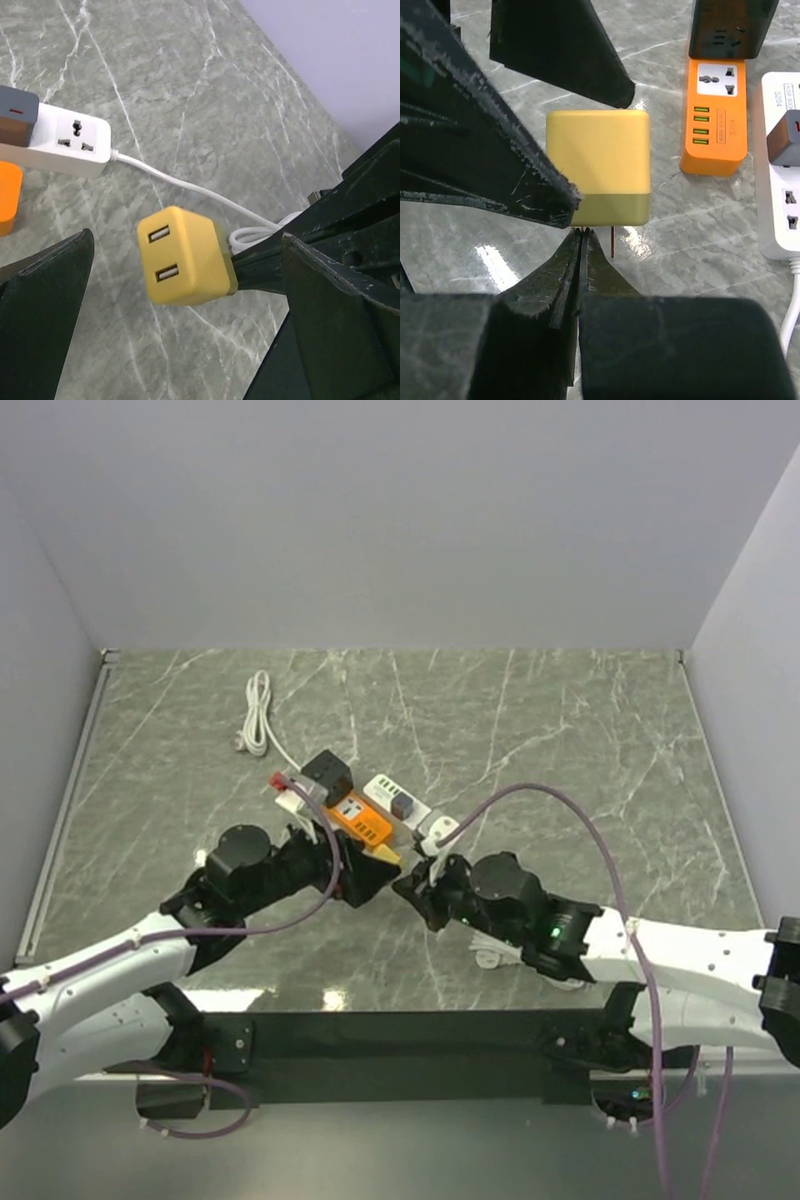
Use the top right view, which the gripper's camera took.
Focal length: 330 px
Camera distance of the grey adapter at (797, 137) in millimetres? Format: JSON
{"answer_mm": 225}
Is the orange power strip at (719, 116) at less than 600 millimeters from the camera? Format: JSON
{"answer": true}
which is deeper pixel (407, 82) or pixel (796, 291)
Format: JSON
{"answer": "pixel (796, 291)"}
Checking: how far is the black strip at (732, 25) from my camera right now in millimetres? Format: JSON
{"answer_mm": 258}
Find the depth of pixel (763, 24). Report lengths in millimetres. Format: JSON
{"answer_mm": 254}
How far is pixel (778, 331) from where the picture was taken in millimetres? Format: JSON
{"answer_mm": 241}
